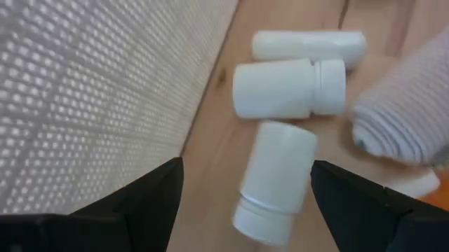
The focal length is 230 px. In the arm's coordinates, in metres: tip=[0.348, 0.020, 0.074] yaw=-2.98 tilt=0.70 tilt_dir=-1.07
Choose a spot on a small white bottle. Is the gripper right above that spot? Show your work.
Small white bottle: pixel (276, 179)
Where the gripper would land: (258, 175)
Offset right in the image ≈ 0.011 m
Offset up in the image ≈ -0.004 m
Image right, in the arm's axes = (cos(yaw), sin(yaw)) = (cos(-2.98), sin(-2.98)) = (-0.987, -0.161)
Image up, in the arm's axes = (-sin(yaw), cos(yaw)) = (0.161, -0.987)
Move = offset right × image right + offset up × image up = 0.011 × (-0.987, -0.161) + (-0.004) × (0.161, -0.987) = (-0.012, 0.002) m
Goal = tip + move = (0.348, 0.020) + (-0.012, 0.002) = (0.336, 0.022) m
Distance to move = √((-0.012)² + 0.002²) = 0.012 m
Lined up (within 0.02 m)? 0.012 < 0.02, so yes
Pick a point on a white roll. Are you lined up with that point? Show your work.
White roll: pixel (308, 45)
Where the gripper would land: (258, 175)
Offset right in the image ≈ 0.040 m
Offset up in the image ≈ 0.088 m
Image right, in the arm's axes = (cos(yaw), sin(yaw)) = (cos(-2.98), sin(-2.98)) = (-0.987, -0.161)
Image up, in the arm's axes = (-sin(yaw), cos(yaw)) = (0.161, -0.987)
Move = offset right × image right + offset up × image up = 0.040 × (-0.987, -0.161) + 0.088 × (0.161, -0.987) = (-0.025, -0.093) m
Goal = tip + move = (0.348, 0.020) + (-0.025, -0.093) = (0.323, -0.073) m
Distance to move = √((-0.025)² + (-0.093)²) = 0.096 m
Lined up (within 0.02 m)? 0.096 ≥ 0.02, so no
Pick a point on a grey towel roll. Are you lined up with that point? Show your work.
Grey towel roll: pixel (411, 120)
Where the gripper would land: (258, 175)
Offset right in the image ≈ 0.084 m
Offset up in the image ≈ 0.025 m
Image right, in the arm's axes = (cos(yaw), sin(yaw)) = (cos(-2.98), sin(-2.98)) = (-0.987, -0.161)
Image up, in the arm's axes = (-sin(yaw), cos(yaw)) = (0.161, -0.987)
Move = offset right × image right + offset up × image up = 0.084 × (-0.987, -0.161) + 0.025 × (0.161, -0.987) = (-0.079, -0.038) m
Goal = tip + move = (0.348, 0.020) + (-0.079, -0.038) = (0.269, -0.018) m
Distance to move = √((-0.079)² + (-0.038)²) = 0.088 m
Lined up (within 0.02 m)? 0.088 ≥ 0.02, so no
